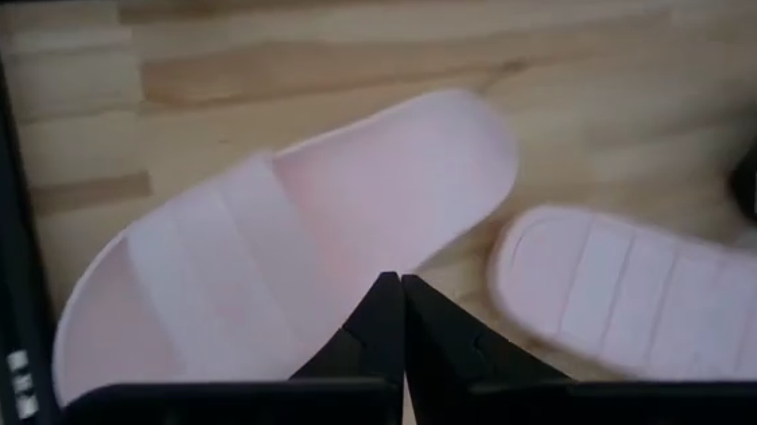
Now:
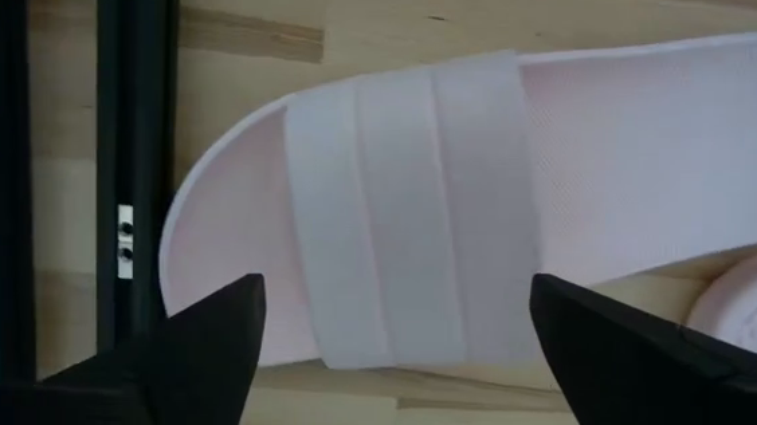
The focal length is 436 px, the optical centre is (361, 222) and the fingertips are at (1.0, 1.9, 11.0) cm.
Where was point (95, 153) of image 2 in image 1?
out of view
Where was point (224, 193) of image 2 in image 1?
[101, 310]
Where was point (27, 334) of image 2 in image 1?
out of view
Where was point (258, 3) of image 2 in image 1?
[91, 169]
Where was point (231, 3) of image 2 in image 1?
[70, 175]
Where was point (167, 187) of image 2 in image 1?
[49, 322]
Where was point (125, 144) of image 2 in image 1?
[4, 302]
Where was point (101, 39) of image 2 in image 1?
out of view
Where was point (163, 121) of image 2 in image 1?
[34, 275]
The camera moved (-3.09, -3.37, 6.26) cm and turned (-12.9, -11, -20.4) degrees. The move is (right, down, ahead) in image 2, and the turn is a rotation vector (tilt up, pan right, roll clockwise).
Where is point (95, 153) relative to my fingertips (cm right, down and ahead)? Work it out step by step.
Same point in image 1: out of view, so can't triangulate
Depth ≈ 16.4 cm
Right of the camera = (x - centre x) × depth / focal length = (95 - 361) × 16.4 / 436 = -10.0 cm
Down from the camera = (y - centre y) × depth / focal length = (153 - 222) × 16.4 / 436 = -2.6 cm
From the fingertips = (right, down, depth) - fingertips = (-10.0, -2.6, 16.4) - (1.0, 1.9, 11.0) = (-11.0, -4.5, 5.4) cm
Is that point where the fingertips would close? no
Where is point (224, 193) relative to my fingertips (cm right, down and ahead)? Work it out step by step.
Same point in image 1: (101, 310)
Lens distortion: small
Corrected for the turn = (101, 310) rotated by (12.9, 11, 20.4) degrees = (206, 136)
Shift in y = 136 - 193 = -57 px
Pixels from centre = 136 - 222 = -86 px
Depth = (focal length × move down - pixels from centre × move ahead) / shift = (436 × (-3.37) - (-86) × 6.26) / (-57) = (-1469.32 - (-538.36)) / (-57) = -930.96 / (-57) = 16.3 cm
Right of the camera = (x - centre x) × depth / focal length = (224 - 361) × 16.3 / 436 = -5.1 cm
Down from the camera = (y - centre y) × depth / focal length = (193 - 222) × 16.3 / 436 = -1.1 cm
From the fingertips = (right, down, depth) - fingertips = (-5.1, -1.1, 16.3) - (1.0, 1.9, 11.0) = (-6.1, -3.0, 5.3) cm
Is that point where the fingertips would close? no
